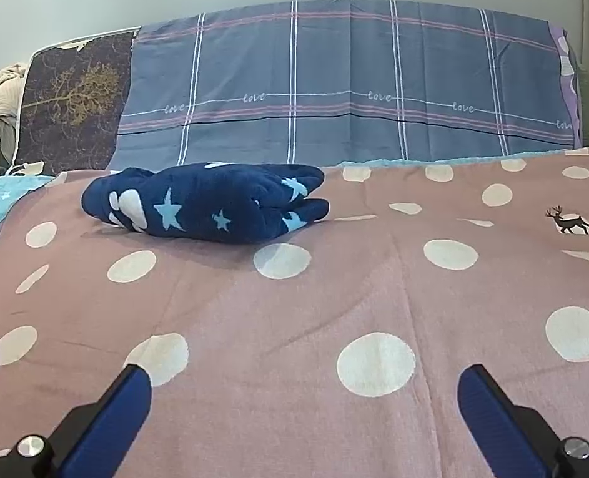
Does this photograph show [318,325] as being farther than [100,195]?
No

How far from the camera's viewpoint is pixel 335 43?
1033 mm

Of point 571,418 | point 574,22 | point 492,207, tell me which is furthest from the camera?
point 574,22

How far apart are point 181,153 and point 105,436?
3.420 feet

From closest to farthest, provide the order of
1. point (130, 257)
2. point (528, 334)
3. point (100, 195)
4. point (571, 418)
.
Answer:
point (571, 418)
point (528, 334)
point (130, 257)
point (100, 195)

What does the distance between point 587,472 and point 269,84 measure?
1.121 m

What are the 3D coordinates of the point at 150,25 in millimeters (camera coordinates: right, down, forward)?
(-497, -742, 1118)

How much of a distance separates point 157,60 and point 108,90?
0.193 metres

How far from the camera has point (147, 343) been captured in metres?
0.349

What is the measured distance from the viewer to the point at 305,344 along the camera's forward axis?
1.120 ft

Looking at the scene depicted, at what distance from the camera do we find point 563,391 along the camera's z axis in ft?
0.820

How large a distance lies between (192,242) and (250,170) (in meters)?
0.128

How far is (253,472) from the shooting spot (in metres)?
0.231

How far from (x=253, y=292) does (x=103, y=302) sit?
0.605ft

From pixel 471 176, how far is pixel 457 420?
681mm

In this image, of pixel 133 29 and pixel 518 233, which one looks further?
pixel 133 29

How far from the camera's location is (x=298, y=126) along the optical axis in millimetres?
1023

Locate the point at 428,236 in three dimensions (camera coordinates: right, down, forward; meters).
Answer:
(0.175, -0.004, 0.482)

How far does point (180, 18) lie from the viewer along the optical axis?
113.2cm

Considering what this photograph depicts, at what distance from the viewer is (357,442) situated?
0.820ft

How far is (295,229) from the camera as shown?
51.8 centimetres

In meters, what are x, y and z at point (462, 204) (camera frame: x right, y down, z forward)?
(0.336, -0.071, 0.719)

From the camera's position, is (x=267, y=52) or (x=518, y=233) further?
(x=267, y=52)
